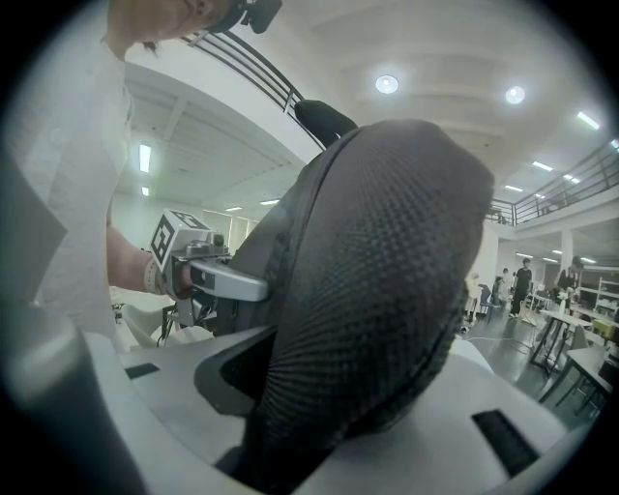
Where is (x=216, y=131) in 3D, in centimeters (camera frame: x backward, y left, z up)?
(-131.5, 115.5, 142.3)

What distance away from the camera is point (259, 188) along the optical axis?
314.7 centimetres

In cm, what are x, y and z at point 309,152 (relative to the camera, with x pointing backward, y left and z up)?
(-187.1, 0.9, 136.0)

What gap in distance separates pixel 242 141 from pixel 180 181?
94.11 inches

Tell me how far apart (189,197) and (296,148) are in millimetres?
3983

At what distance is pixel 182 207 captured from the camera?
3.78 metres

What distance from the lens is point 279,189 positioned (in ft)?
10.42

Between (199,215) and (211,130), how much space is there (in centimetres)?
409.1

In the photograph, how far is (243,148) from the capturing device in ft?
5.69

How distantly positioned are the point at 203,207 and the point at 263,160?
372.6 centimetres

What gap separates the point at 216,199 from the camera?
12.606 ft

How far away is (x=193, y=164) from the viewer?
2.08 m

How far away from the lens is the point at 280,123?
1372 millimetres

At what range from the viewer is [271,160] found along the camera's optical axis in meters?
2.08

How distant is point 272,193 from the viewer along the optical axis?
11.256 ft

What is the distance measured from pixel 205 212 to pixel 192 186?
1.82 m

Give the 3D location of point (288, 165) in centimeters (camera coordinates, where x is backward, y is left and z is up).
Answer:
(-219.7, 36.0, 133.7)
